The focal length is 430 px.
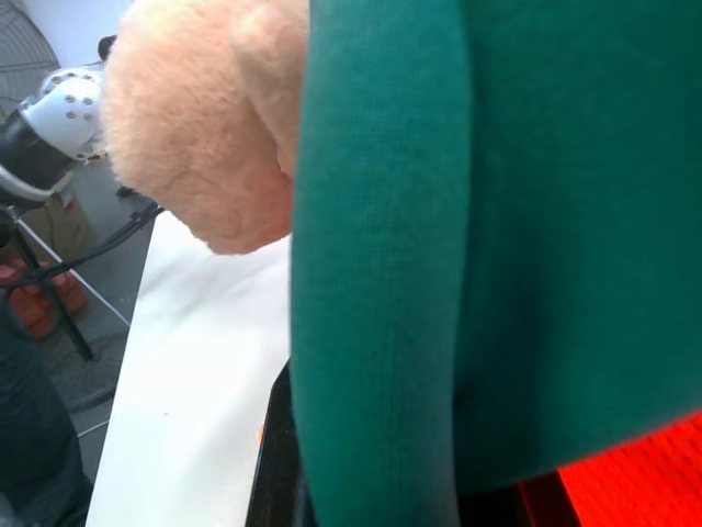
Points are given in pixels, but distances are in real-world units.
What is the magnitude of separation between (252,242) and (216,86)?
0.161 ft

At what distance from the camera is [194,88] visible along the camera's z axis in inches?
4.10

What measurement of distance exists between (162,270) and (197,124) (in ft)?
1.28

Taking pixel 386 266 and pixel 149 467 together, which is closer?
pixel 386 266

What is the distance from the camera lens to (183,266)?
1.512 ft

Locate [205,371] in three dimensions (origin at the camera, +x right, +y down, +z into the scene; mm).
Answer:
(-105, 81, 323)

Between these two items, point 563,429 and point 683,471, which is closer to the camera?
point 563,429

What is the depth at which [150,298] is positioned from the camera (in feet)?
1.38

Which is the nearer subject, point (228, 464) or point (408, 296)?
point (408, 296)

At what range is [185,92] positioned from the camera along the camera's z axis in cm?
10.5

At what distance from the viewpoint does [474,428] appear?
6.1cm

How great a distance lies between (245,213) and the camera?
12.6cm

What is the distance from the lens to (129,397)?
313mm

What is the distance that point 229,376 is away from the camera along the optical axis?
1.027 feet

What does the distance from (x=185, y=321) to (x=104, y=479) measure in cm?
14.5

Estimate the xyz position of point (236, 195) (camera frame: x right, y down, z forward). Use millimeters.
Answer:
(-31, -19, 121)

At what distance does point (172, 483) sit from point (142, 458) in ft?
0.11
